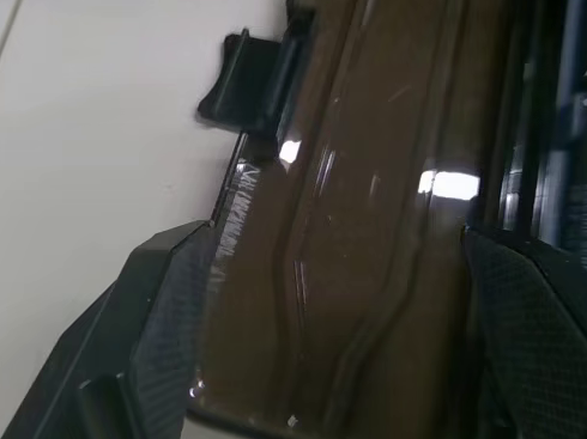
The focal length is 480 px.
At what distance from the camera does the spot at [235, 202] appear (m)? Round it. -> roughly 0.15 meters
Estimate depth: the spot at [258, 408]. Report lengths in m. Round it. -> roughly 0.13 meters
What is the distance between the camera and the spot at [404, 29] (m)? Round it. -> roughly 0.16 meters
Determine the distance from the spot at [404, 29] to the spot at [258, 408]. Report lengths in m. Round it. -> roughly 0.13 meters
